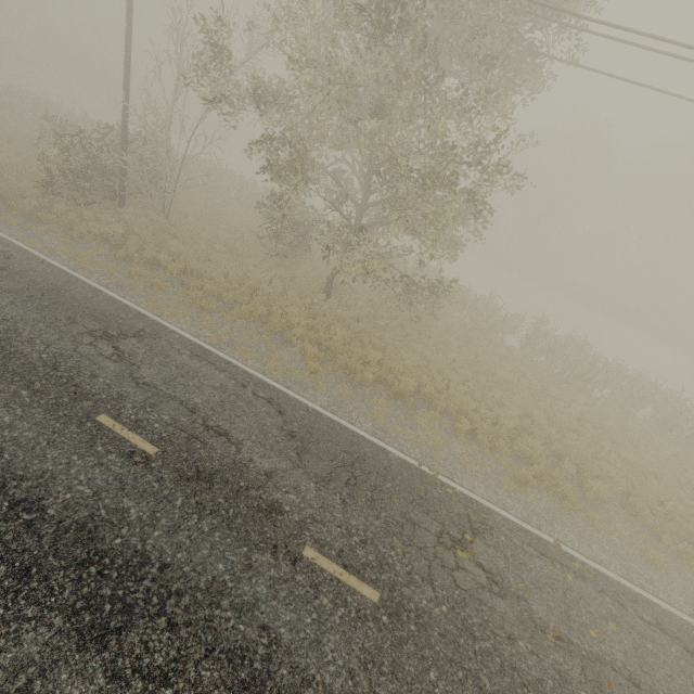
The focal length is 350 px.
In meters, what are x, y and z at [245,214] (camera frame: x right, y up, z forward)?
(-6.87, 9.00, 23.50)

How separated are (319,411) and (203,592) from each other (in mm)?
4946

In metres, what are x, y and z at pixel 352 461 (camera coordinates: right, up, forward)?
(0.14, -2.78, 8.43)

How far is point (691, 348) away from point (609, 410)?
88.1 feet

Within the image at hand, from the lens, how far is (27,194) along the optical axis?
14.7 m

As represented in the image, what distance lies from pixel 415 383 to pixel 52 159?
59.4 feet

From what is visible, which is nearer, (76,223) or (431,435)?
(431,435)

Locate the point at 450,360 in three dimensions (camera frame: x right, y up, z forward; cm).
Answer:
(444, -58, 1489)

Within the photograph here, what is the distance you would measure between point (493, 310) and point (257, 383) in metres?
15.4

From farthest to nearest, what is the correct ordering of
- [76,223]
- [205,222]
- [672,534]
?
[205,222]
[76,223]
[672,534]

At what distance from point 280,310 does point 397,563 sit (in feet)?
31.4

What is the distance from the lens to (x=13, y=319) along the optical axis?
8.66 m

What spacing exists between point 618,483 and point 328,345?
10.7 meters

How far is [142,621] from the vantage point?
4.82 m

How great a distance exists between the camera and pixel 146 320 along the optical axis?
10492 millimetres

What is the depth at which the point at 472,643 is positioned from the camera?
19.3 ft

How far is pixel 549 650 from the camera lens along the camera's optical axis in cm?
620

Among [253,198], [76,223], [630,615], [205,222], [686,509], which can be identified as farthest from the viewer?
[253,198]

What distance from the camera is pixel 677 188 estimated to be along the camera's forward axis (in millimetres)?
34531

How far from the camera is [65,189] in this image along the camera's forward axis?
52.6ft

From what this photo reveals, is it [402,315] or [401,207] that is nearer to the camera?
[401,207]

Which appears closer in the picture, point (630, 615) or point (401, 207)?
point (630, 615)

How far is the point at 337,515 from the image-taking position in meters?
7.05
